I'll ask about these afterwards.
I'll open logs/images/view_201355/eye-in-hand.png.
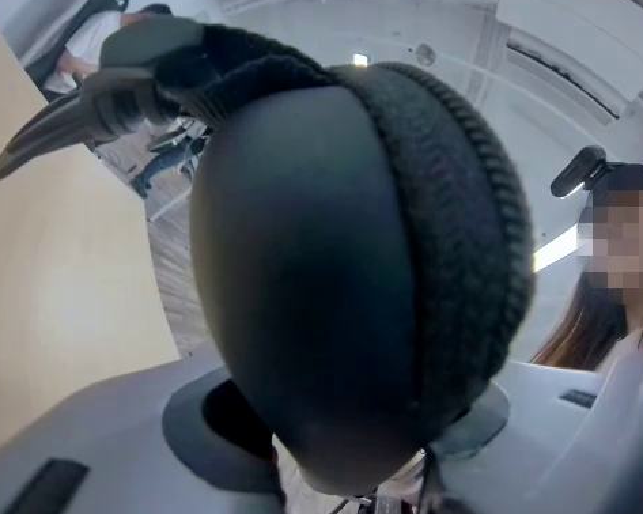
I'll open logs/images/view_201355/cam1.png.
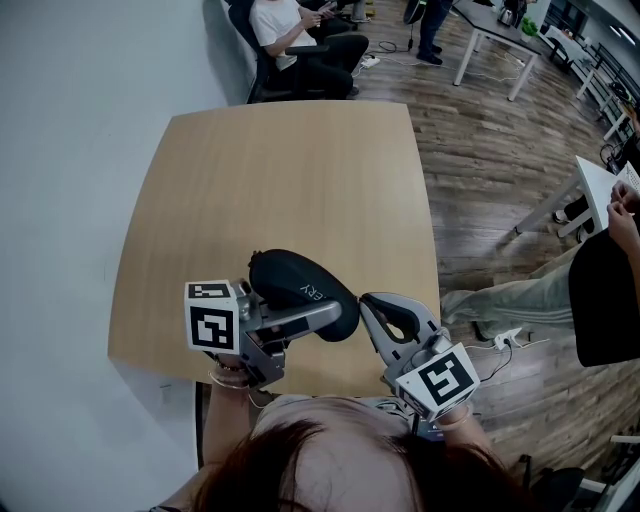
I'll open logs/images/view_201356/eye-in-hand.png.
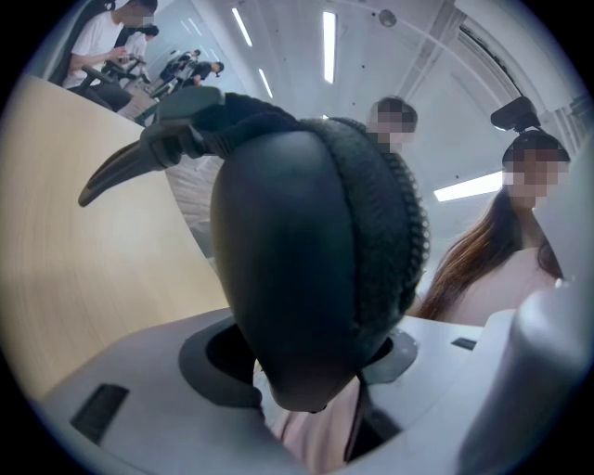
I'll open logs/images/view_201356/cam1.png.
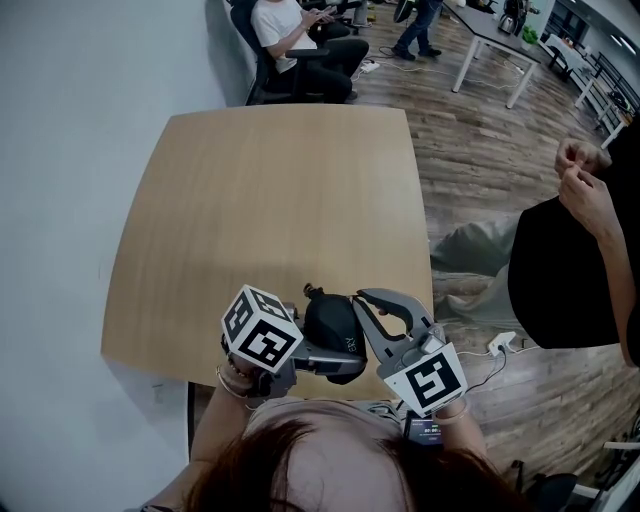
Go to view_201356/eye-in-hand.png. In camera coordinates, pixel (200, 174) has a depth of 2.2 m.
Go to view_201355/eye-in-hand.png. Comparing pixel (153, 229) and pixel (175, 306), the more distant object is pixel (153, 229).
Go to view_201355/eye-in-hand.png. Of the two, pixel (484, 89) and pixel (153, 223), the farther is pixel (153, 223).
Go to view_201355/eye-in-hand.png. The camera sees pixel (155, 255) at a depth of 1.7 m.
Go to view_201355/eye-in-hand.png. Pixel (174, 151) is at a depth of 2.0 m.
